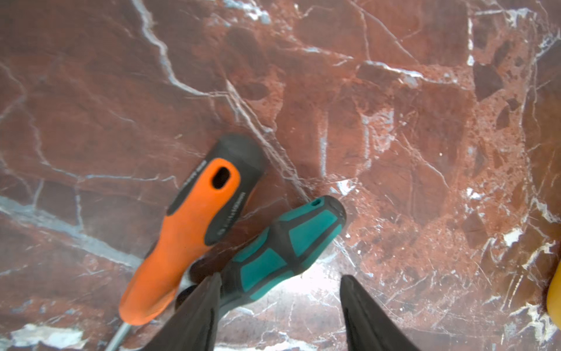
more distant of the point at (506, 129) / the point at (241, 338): point at (506, 129)
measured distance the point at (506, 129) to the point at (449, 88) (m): 0.065
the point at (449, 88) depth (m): 0.135
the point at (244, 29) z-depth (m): 0.102
